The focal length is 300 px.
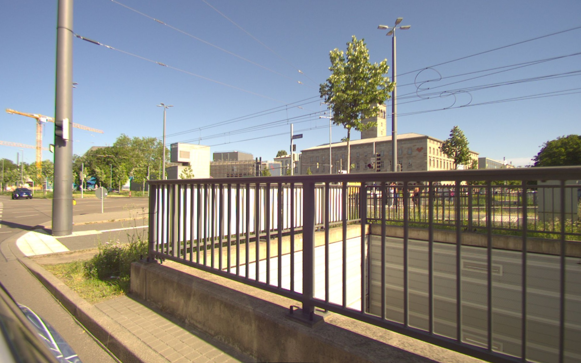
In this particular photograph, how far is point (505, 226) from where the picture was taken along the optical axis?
713 centimetres

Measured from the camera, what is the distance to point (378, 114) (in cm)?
964

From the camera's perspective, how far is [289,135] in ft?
51.6

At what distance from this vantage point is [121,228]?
9.84 m

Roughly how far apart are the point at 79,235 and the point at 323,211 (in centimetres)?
722

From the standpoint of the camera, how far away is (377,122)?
954 centimetres

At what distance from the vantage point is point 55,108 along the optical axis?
8.60 metres

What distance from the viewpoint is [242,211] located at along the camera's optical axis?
15.8ft

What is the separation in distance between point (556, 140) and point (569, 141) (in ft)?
9.62

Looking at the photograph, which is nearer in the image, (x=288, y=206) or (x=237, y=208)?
(x=237, y=208)

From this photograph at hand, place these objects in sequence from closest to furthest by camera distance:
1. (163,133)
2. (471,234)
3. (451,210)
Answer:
(471,234)
(451,210)
(163,133)

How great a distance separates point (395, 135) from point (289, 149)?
491 inches

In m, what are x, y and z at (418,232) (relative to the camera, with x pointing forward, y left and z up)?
(7.02, -3.07, -1.18)

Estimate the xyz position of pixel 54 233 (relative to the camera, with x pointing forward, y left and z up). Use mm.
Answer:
(9141, 7016, -1545)

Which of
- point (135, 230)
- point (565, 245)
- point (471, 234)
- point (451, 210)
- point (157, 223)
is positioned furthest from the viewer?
point (451, 210)

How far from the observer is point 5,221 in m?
13.5

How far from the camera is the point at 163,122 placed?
4837 cm

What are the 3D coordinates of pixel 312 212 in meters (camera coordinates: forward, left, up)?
(6.31, -0.55, -0.64)

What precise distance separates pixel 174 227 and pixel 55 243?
130 inches

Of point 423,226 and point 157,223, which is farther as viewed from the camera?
point 157,223

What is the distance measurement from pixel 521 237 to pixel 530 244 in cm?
18

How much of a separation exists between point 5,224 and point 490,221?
1721cm
